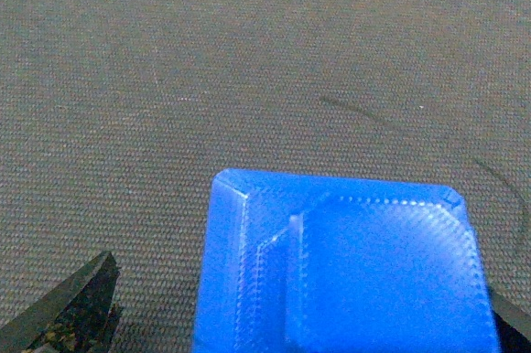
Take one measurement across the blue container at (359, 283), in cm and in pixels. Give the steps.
True size ≈ 4.7 cm
Edges: (200, 283), (484, 283)
Apparent size = 484 − 200 = 284 px
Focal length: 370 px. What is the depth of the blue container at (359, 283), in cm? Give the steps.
Distance = focal length × true size ÷ apparent size = 370 × 4.7 ÷ 284 = 6.1 cm
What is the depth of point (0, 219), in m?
0.129
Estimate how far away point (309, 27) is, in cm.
19.2
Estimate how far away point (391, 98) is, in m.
0.167
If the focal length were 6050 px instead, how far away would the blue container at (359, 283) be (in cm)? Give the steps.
Distance = focal length × true size ÷ apparent size = 6050 × 4.7 ÷ 284 = 100.1 cm
